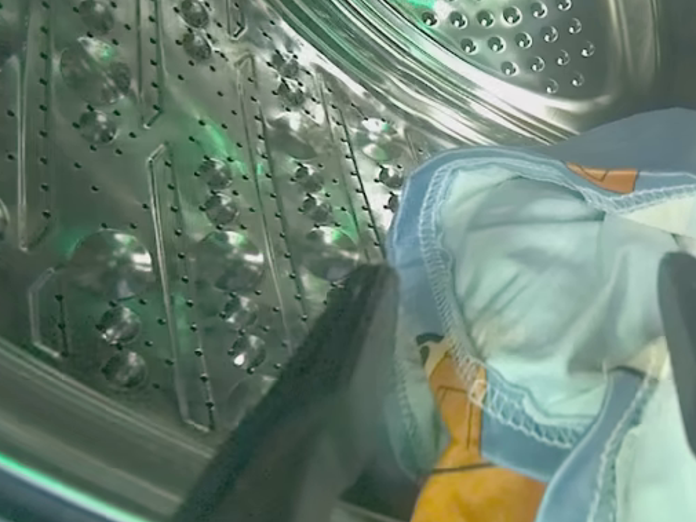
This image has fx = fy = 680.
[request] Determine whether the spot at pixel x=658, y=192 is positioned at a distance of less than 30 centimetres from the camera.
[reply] yes
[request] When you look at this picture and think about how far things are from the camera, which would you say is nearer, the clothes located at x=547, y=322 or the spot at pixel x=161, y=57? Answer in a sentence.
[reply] In this photo, of the clothes located at x=547, y=322 and the spot at pixel x=161, y=57, the one closer to the camera is the clothes located at x=547, y=322.
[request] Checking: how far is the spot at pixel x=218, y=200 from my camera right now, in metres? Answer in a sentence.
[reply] The distance from the camera to the spot at pixel x=218, y=200 is 0.305 metres.
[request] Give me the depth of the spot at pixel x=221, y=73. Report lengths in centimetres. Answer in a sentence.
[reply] The spot at pixel x=221, y=73 has a depth from the camera of 32.3 centimetres.
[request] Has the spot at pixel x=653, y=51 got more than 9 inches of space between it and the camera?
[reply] yes
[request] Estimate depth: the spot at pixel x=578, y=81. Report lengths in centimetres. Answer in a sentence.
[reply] The spot at pixel x=578, y=81 is at a depth of 34.5 centimetres.
